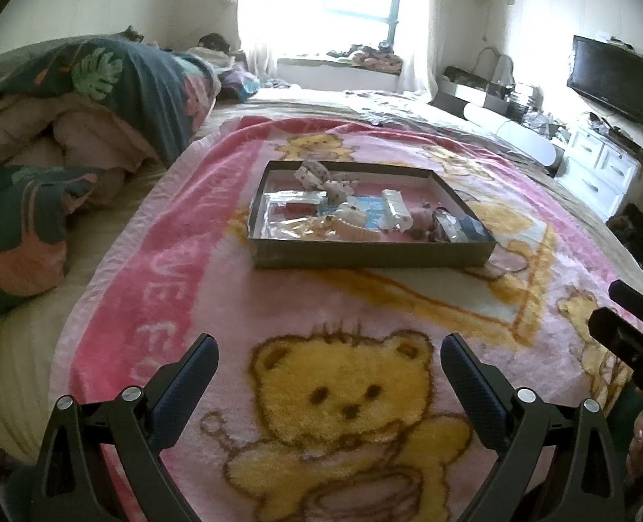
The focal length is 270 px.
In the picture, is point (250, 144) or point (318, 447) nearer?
point (318, 447)

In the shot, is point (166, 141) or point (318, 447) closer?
point (318, 447)

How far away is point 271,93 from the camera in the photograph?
1304mm

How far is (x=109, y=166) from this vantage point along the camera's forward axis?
376 mm

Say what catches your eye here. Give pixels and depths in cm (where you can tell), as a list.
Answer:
- pink teddy-bear blanket (346,388): 18.6 cm
- wall TV (611,84)
- rumpled dark floral duvet (106,95)
- white dresser (604,175)
- shallow brown cardboard tray (373,255): 28.6 cm
- white box (395,207): 33.2 cm

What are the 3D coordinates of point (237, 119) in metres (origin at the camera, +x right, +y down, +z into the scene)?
(-0.231, -0.386, 0.653)

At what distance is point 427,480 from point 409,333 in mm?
130

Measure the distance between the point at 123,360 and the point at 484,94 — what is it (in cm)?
268.8

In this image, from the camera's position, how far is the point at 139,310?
0.740 ft

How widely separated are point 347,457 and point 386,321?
126mm

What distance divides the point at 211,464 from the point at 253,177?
43.2 centimetres

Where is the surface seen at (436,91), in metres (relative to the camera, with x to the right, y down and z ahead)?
(1.184, -1.775, 2.283)

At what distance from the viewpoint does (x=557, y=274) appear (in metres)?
0.32

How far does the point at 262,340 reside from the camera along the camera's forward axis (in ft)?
0.71

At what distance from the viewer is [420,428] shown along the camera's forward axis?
0.16 meters

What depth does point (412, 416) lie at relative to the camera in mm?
168

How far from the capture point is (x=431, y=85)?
2.21 m

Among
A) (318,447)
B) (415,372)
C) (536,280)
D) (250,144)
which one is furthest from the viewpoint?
(250,144)
